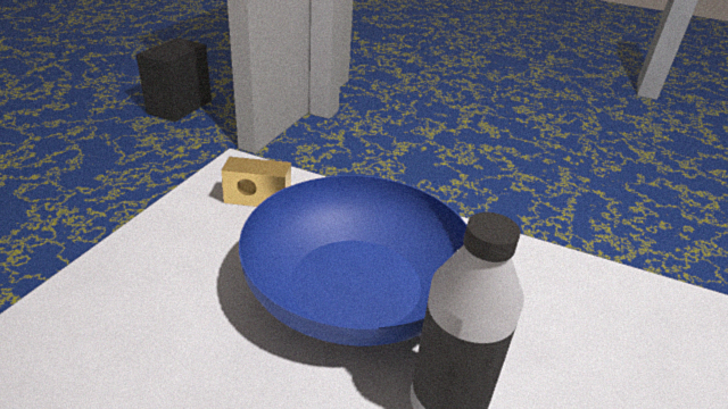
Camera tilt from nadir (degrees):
55
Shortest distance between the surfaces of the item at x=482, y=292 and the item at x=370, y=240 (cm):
0.5
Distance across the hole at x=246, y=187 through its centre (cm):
2.1
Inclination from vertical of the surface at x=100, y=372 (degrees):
90
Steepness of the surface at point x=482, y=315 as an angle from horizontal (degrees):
64
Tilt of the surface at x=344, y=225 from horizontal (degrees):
31
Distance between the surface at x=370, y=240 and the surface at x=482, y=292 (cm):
23.4
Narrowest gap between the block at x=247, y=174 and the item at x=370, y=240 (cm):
3.5
